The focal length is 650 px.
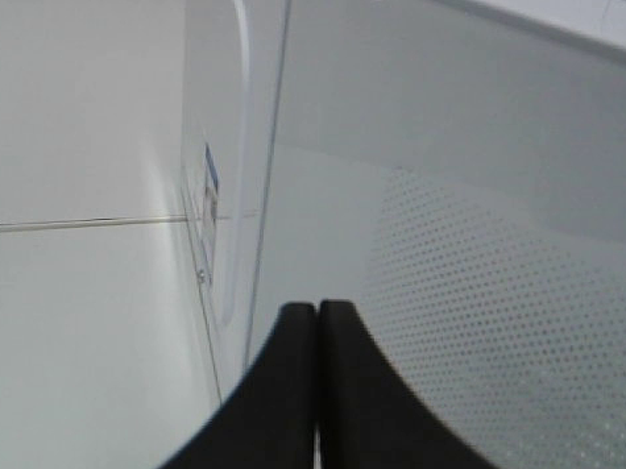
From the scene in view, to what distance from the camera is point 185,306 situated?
0.445m

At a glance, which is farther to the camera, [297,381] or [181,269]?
[181,269]

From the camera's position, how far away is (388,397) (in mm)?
87

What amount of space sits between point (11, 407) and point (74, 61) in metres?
0.461

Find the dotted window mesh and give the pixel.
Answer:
(555, 353)

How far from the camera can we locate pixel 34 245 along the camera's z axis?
0.474 metres

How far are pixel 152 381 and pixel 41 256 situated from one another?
0.140m

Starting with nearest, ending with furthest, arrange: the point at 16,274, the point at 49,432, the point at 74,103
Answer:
the point at 49,432, the point at 16,274, the point at 74,103

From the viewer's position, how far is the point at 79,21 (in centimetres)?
81.1

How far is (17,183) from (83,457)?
260mm

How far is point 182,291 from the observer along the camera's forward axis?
0.456 m

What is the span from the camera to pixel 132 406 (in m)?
0.380

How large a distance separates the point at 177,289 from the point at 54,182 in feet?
0.516

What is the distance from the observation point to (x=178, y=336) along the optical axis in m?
0.425

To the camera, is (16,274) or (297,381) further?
(16,274)

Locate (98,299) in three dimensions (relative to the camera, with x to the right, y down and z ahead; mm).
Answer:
(-144, 43, 443)

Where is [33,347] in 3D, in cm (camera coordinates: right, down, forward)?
(-17.1, 6.8, 40.8)

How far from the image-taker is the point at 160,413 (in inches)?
14.86
